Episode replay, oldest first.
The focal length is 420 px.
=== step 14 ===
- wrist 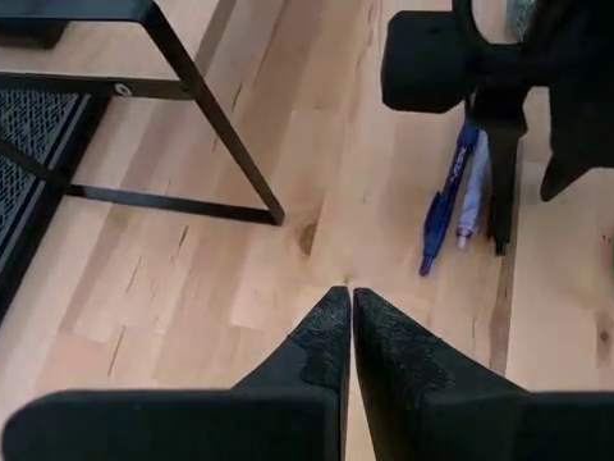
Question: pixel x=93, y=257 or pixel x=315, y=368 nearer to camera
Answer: Pixel x=315, y=368.

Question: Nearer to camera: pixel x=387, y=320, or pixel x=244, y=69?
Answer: Pixel x=387, y=320.

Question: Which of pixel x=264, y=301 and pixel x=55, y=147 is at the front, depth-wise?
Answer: Pixel x=264, y=301.

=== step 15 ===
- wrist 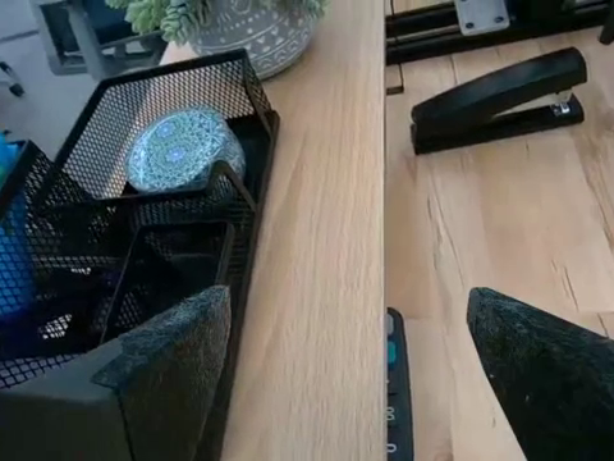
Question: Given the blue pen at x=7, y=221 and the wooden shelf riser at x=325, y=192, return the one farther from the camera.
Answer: The wooden shelf riser.

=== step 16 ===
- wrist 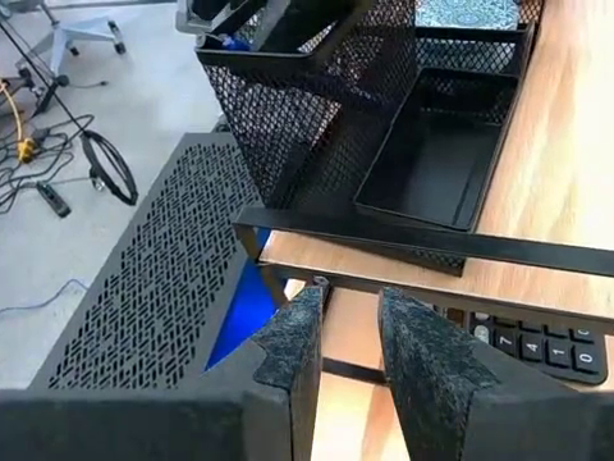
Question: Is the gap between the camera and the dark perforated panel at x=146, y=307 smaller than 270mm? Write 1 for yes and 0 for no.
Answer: 0

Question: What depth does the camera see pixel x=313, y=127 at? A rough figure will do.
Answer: 172mm.

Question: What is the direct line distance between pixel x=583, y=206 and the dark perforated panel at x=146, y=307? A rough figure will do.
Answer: 543mm.

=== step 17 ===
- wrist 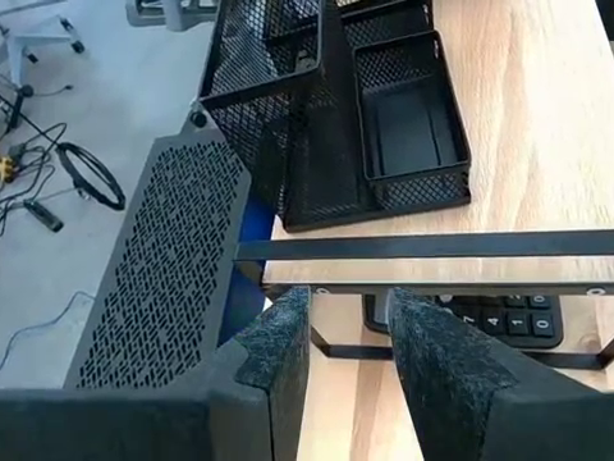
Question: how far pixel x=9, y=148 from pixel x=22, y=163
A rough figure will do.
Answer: 206mm.

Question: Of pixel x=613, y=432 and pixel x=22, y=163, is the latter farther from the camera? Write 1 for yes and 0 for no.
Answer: 1

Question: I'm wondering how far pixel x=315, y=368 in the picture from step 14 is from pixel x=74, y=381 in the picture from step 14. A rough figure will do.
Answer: 291mm.

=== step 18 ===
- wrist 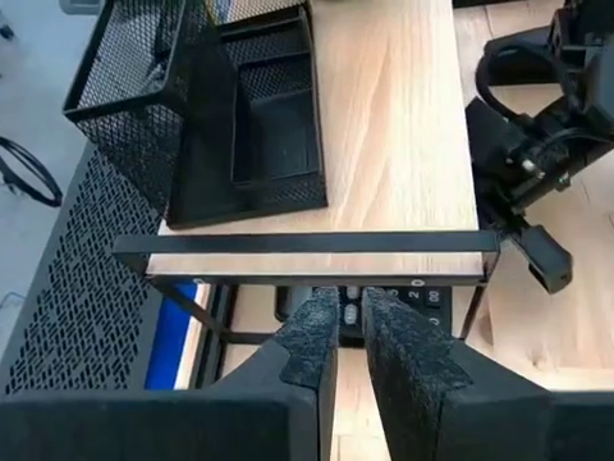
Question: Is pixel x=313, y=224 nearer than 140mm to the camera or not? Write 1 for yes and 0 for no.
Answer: 0

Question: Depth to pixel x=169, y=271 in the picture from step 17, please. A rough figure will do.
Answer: 645mm.

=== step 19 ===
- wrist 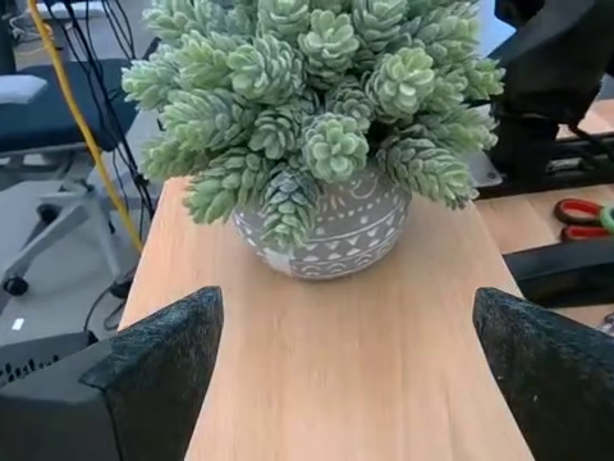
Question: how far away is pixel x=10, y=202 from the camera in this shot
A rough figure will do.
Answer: 1807mm.

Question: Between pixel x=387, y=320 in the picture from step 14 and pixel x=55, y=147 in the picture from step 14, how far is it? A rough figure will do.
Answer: 373mm.

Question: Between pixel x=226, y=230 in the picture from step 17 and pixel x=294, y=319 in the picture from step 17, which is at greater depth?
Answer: Pixel x=226, y=230 in the picture from step 17.

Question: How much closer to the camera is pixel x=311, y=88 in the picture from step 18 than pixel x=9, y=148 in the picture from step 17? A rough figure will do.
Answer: 1840mm.

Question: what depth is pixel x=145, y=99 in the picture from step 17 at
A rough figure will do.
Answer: 2001mm.

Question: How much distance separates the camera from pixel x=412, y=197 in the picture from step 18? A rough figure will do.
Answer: 242mm.

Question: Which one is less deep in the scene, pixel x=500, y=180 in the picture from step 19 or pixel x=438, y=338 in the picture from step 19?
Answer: Pixel x=438, y=338 in the picture from step 19.

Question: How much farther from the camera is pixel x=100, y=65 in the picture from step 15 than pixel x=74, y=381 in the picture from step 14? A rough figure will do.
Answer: 947mm.

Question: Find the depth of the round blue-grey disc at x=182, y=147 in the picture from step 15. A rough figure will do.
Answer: 223mm.

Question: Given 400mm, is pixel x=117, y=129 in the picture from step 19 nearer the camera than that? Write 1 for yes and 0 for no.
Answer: 0

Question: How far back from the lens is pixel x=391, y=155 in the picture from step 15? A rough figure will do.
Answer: 425mm.

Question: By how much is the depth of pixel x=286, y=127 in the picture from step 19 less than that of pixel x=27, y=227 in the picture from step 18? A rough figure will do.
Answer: 1381mm.

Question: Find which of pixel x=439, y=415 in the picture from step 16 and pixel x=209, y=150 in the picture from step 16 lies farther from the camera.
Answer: Pixel x=209, y=150 in the picture from step 16.

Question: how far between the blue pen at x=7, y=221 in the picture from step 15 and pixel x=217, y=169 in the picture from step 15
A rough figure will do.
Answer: 82mm.

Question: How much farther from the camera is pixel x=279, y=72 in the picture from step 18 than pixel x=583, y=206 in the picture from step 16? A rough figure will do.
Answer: 109mm.

